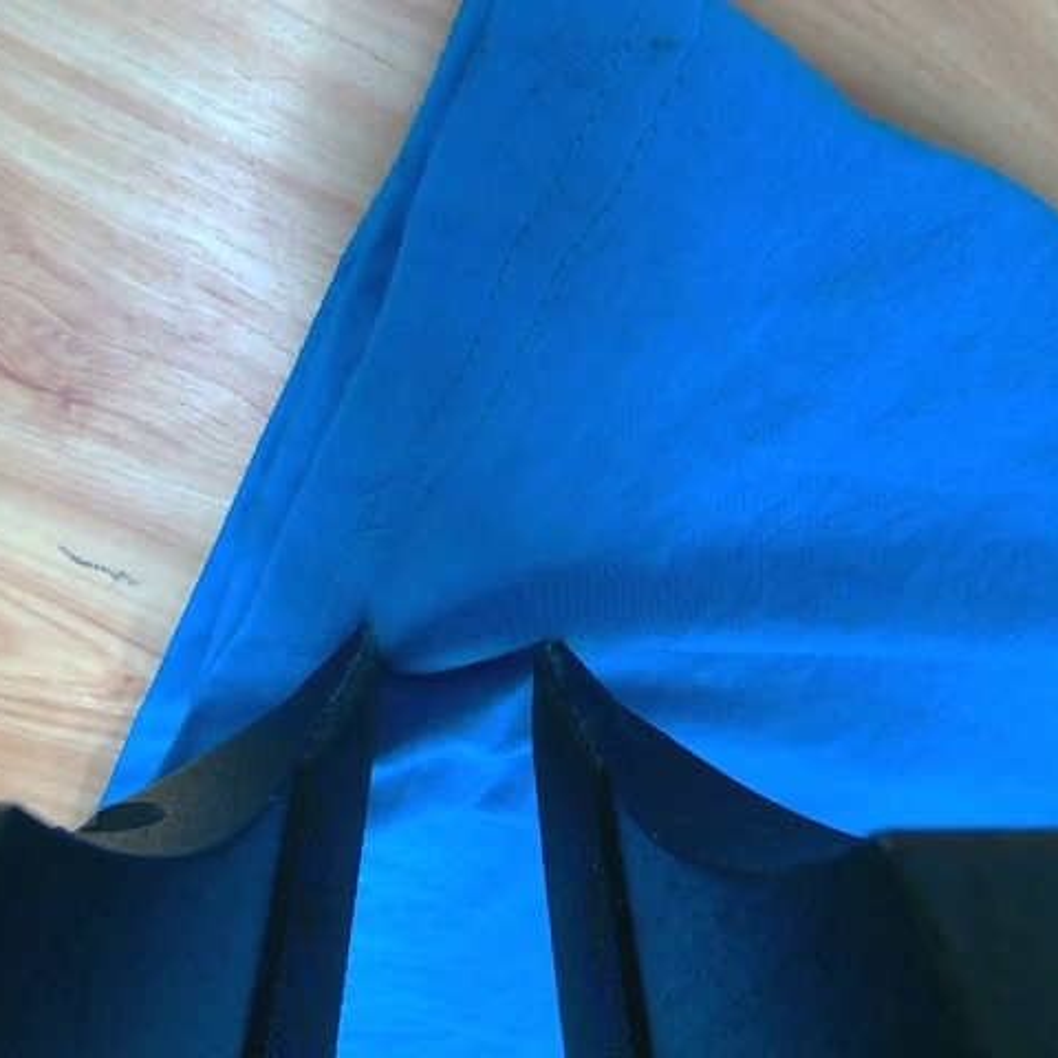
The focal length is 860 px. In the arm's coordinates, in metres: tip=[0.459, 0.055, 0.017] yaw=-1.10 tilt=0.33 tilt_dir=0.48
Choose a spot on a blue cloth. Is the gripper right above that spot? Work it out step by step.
Blue cloth: pixel (697, 375)
Where the gripper would land: (453, 646)
Error right in the image ~ 0.035 m
Error up in the image ~ 0.049 m
Image right, in the arm's axes = (cos(yaw), sin(yaw)) = (cos(-1.10), sin(-1.10)) = (0.454, -0.891)
Image up, in the arm's axes = (-sin(yaw), cos(yaw)) = (0.891, 0.454)
Move = error right * image right + error up * image up = 0.035 * (0.454, -0.891) + 0.049 * (0.891, 0.454) = (0.060, -0.009) m
New position = tip + move = (0.459, 0.055) + (0.060, -0.009) = (0.519, 0.046) m
Length of the move = sqrt(0.060**2 + (-0.009)**2) = 0.061 m
Lined up (within 0.02 m)? 0.061 >= 0.02, so no
